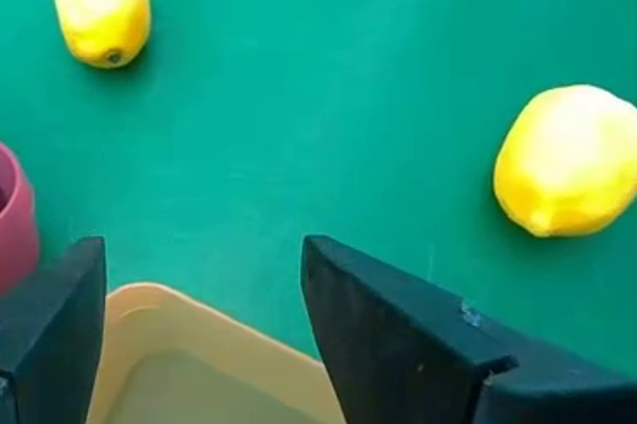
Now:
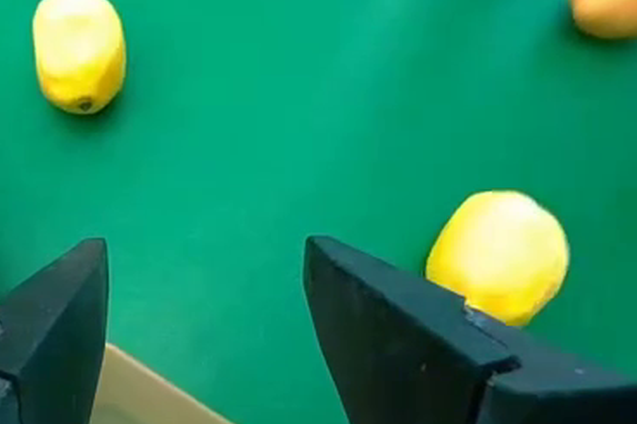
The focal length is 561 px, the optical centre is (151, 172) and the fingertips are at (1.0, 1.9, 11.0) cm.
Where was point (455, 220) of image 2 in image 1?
[520, 124]
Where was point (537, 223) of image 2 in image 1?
[615, 116]
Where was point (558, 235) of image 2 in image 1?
out of view
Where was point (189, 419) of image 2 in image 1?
[260, 356]
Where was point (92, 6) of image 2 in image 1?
out of view
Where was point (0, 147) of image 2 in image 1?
[36, 110]
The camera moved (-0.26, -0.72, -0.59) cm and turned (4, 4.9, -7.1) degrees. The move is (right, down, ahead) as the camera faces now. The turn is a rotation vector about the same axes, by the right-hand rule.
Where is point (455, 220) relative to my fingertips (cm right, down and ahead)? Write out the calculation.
In image 1: (520, 124)
Lens distortion: small
With the camera's turn undone = (520, 124) rotated by (-4, -4.9, 7.1) degrees = (455, 205)
Disparity in y = 205 − 220 = -15 px
Pixels from centre = 205 − 172 = 33 px
Depth = (focal length × move down − pixels from centre × move ahead) / disparity = (561 × (-0.72) − 33 × (-0.59)) / (-15) = (-403.92 − (-19.47)) / (-15) = -384.45 / (-15) = 25.6 cm
Right of the camera = (x − centre x) × depth / focal length = (455 − 151) × 25.6 / 561 = 13.9 cm
Down from the camera = (y − centre y) × depth / focal length = (220 − 172) × 25.6 / 561 = 2.2 cm
Offset = (right, down, depth) − fingertips = (13.9, 2.2, 25.6) − (1.0, 1.9, 11.0) = (12.9, 0.3, 14.6) cm
Between the fingers? no
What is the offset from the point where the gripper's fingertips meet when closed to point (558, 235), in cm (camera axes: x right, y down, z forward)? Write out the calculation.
In image 1: out of view, so can't triangulate
Depth ≈ 23.7 cm
Right of the camera ≈ 17.4 cm
Down from the camera ≈ 2.7 cm
Offset = (right, down, depth) − fingertips = (17.4, 2.7, 23.7) − (1.0, 1.9, 11.0) = (16.4, 0.8, 12.7) cm
Between the fingers? no
